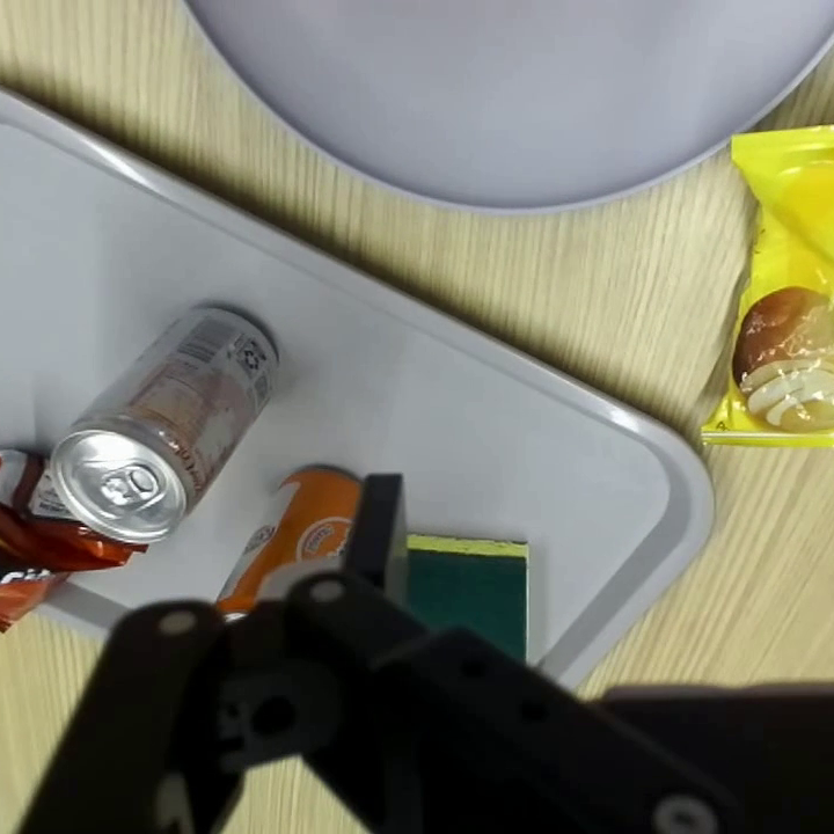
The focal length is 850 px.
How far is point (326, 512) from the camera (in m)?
0.410
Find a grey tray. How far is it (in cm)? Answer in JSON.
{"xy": [46, 247], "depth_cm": 38.6}
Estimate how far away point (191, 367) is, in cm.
34.3
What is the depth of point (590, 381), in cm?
39.0
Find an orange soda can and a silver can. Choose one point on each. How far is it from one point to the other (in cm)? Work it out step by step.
Orange soda can: pixel (305, 528), depth ≈ 39.9 cm
Silver can: pixel (139, 455), depth ≈ 31.4 cm
Gap across the image ≈ 5.9 cm
Depth gap = 39.9 - 31.4 = 8.5 cm
Straight-line distance = √(gap across the image² + depth gap²) = √(5.9² + 8.5²) = 10.3 cm
